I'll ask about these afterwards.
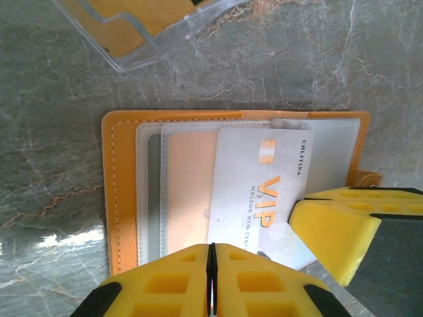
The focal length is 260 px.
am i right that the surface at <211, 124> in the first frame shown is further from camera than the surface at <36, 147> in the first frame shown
yes
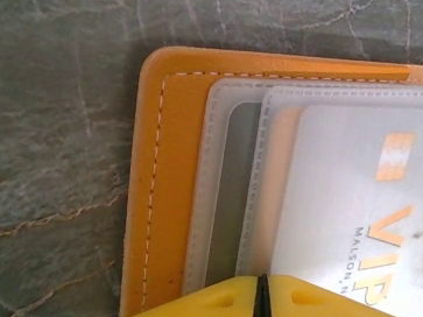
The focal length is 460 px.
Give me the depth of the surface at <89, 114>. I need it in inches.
3.0
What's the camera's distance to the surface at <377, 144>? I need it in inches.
3.7
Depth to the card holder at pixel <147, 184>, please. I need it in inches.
3.1
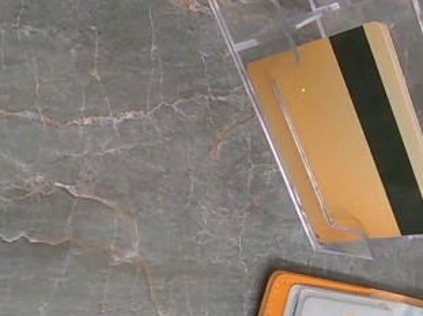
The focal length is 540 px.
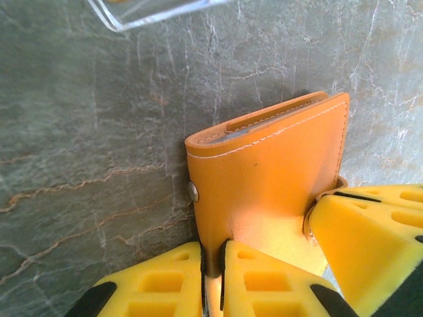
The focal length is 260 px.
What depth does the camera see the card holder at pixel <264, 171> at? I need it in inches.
3.3
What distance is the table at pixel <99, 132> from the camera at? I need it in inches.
2.4
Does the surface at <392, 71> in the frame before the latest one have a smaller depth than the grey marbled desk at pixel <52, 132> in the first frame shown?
no
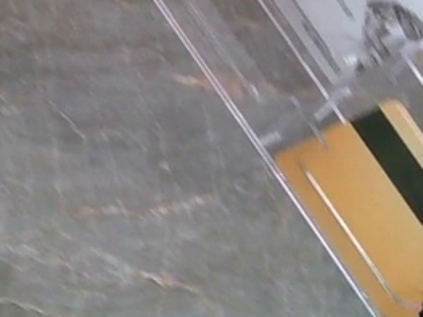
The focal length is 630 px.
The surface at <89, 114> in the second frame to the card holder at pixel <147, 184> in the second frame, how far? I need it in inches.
0.6
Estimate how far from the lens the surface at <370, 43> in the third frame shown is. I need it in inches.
7.4
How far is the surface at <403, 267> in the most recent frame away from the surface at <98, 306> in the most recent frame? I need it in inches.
4.8
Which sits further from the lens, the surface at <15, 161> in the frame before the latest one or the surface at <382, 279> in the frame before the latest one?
surface at <382, 279> in the frame before the latest one
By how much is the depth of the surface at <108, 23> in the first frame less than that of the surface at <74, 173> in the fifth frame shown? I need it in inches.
6.2
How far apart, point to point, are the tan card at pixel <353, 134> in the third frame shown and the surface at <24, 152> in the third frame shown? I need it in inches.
4.7
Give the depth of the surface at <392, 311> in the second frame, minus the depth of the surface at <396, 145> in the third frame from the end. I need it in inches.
-3.3
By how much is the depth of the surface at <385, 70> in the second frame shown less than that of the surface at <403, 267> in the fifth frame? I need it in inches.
7.2
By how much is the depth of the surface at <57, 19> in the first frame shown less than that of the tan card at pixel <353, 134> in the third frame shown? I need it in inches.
5.1
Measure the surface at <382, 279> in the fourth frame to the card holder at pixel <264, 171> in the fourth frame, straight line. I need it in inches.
1.9
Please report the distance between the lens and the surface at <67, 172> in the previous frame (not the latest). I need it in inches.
2.3
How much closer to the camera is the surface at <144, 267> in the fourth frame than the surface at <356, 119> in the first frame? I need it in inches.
3.8
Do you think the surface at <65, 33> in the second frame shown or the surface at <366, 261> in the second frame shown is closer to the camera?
surface at <65, 33> in the second frame shown
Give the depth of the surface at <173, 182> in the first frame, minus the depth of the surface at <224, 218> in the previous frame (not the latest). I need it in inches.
1.0
